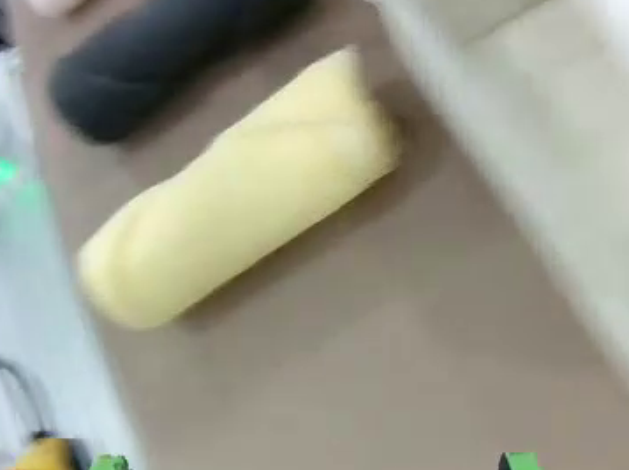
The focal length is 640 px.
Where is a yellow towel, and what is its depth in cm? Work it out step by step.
Location: (240, 192)
Edges: (205, 151), (276, 250)
Size in pixels = sqrt((276 - 205)^2 + (250 - 151)^2) = 122 px
True size ≈ 7.5 cm
Distance = focal length * true size / size in pixels = 640 * 7.5 / 122 = 39.3 cm
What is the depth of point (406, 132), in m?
0.40
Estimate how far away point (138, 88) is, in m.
0.44
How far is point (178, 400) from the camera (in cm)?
43.9
